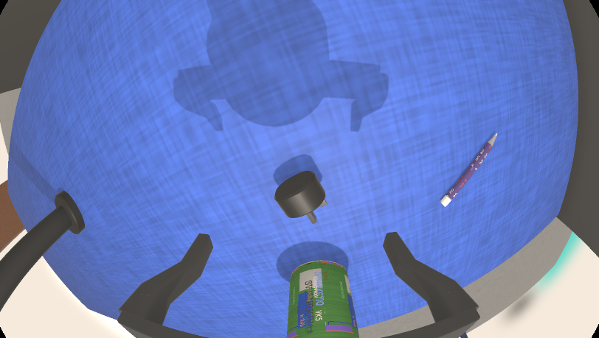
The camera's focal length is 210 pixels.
Question: How far back from the lens is the plug at (x=301, y=195)?
A) 22.3 centimeters B) 15.8 centimeters C) 11.2 centimeters D) 7.9 centimeters
Answer: B

Question: Of the two, point (x=168, y=34) and point (x=81, y=228), which one is farther back?
A) point (x=81, y=228) B) point (x=168, y=34)
Answer: A

Question: If I drew a straight line from the plug at (x=301, y=195) to the can at (x=321, y=305), how long would it be?
A) 7.3 centimeters B) 11.4 centimeters
Answer: B

Question: depth from camera for point (x=347, y=250)
A) 22.7 centimeters B) 10.7 centimeters
Answer: A

Question: distance camera the pen at (x=468, y=172)
A) 17.9 centimeters B) 10.0 centimeters C) 32.2 centimeters D) 5.5 centimeters
Answer: A

Question: Distance from point (x=375, y=24) to point (x=81, y=228)?
A) 25.3 centimeters B) 53.7 centimeters
Answer: B

Question: Seen from the camera, which is farther off, point (x=203, y=96) or point (x=85, y=160)?
A) point (x=85, y=160) B) point (x=203, y=96)
Answer: A

